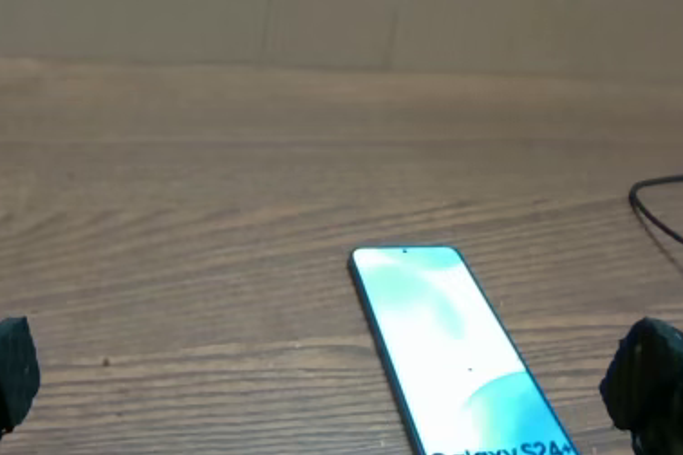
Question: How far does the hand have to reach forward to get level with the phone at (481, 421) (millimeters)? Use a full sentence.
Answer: For the fingertips to be even with the phone at (481, 421), the arm must advance 120 mm.

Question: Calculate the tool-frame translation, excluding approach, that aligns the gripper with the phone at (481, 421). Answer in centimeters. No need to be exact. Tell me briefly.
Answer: Go 9 cm right and 17 cm down.

